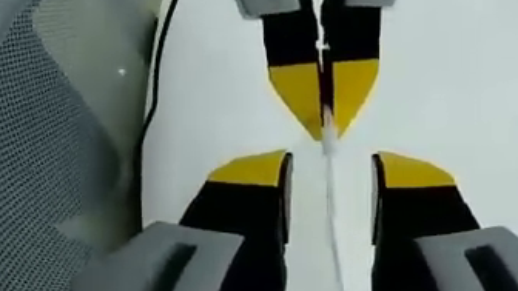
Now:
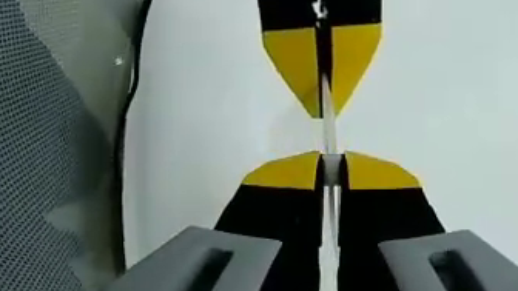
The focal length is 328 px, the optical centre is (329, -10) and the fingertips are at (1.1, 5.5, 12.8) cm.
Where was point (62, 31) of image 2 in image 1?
[77, 51]
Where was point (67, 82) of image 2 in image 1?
[82, 103]
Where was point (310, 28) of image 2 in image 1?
[312, 64]
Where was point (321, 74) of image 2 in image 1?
[323, 104]
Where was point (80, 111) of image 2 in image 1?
[96, 129]
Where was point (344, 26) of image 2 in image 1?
[344, 62]
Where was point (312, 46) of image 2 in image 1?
[314, 80]
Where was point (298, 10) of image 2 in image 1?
[301, 47]
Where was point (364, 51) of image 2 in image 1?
[363, 84]
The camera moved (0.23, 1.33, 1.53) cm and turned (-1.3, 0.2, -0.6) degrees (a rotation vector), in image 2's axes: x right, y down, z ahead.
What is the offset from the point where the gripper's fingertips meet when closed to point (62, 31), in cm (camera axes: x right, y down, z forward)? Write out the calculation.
In image 1: (77, 51)
Lens distortion: too large to triangulate
Estimated depth: about 20.8 cm
Right of the camera: about -22.6 cm
Down from the camera: about 3.5 cm
From the fingertips = (right, down, depth) - fingertips = (-22.6, 3.5, 20.8) - (1.1, 5.5, 12.8) = (-23.7, -2.0, 8.0) cm
Between the fingers? no
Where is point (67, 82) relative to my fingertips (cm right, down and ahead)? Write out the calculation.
In image 1: (82, 103)
Lens distortion: too large to triangulate
Estimated depth: about 19.8 cm
Right of the camera: about -21.6 cm
Down from the camera: about 7.6 cm
From the fingertips = (right, down, depth) - fingertips = (-21.6, 7.6, 19.8) - (1.1, 5.5, 12.8) = (-22.7, 2.1, 7.0) cm
Between the fingers? no
